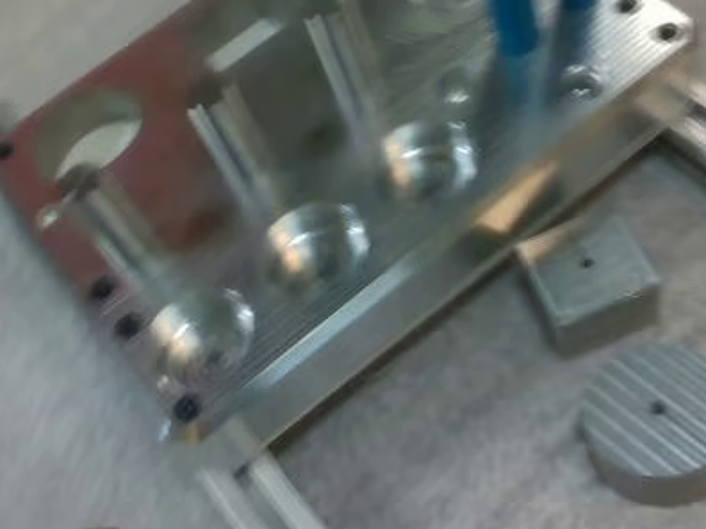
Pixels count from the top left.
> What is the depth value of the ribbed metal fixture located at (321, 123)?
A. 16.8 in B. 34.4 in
A
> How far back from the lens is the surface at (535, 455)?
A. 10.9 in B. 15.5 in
B
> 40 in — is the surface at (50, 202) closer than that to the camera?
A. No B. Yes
B
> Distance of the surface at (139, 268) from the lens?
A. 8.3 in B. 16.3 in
B
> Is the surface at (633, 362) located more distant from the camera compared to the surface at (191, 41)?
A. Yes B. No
B
